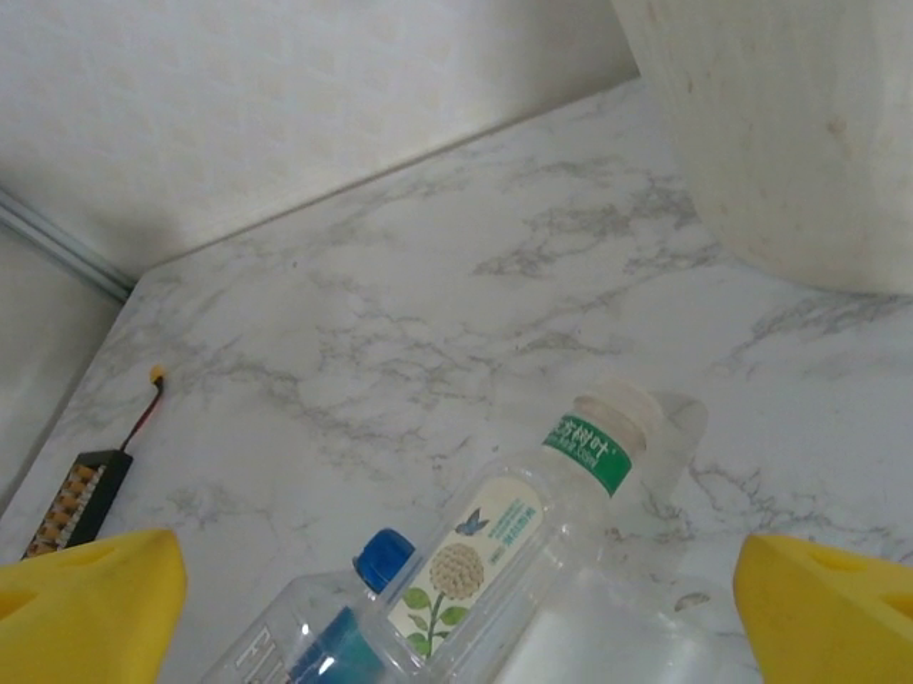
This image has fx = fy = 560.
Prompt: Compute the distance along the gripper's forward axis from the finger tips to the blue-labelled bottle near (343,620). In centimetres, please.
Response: 12

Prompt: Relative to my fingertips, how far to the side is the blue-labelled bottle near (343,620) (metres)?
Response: 0.06 to the left

